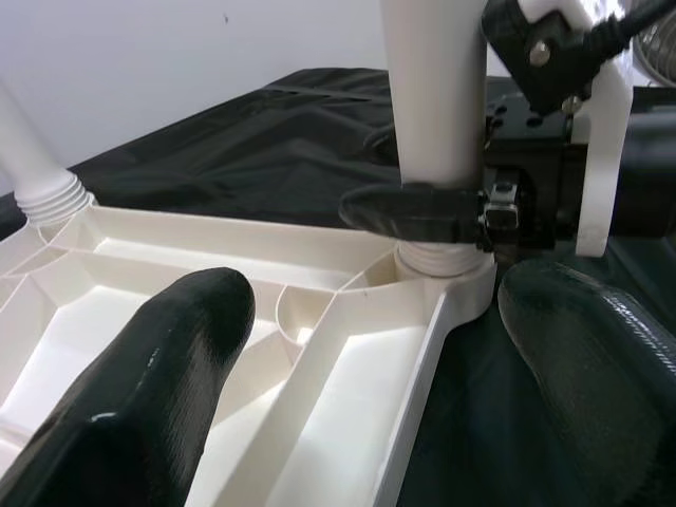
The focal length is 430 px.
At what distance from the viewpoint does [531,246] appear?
16.4 centimetres

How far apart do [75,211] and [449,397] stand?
11.90 inches

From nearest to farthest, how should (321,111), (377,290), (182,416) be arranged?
(182,416) < (377,290) < (321,111)

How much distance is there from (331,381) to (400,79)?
0.14 m

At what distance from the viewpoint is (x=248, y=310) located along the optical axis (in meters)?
0.10

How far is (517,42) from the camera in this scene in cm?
12.0

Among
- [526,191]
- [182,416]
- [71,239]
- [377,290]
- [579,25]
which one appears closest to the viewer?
[182,416]

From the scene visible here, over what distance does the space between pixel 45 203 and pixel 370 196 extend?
268mm

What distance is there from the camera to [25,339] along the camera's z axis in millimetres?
257

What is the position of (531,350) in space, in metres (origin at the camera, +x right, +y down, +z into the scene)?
(0.039, 0.021, 0.089)

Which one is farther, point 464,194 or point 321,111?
point 321,111

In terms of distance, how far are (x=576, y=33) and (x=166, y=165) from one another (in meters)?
0.46

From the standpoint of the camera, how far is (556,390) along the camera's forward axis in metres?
0.08

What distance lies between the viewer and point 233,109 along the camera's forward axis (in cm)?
61.7

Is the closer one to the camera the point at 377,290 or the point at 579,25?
the point at 579,25

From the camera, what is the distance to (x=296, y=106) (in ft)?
1.92

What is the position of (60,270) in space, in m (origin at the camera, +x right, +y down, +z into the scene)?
(-0.185, 0.013, 0.280)

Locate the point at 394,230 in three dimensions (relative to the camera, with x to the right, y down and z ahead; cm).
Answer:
(2.2, -0.9, 18.0)

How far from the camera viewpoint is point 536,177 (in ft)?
0.49

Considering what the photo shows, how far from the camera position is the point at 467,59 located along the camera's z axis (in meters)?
0.15

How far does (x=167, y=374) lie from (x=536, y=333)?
0.225 ft

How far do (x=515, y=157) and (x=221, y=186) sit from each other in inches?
12.75

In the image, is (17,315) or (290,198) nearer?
(17,315)
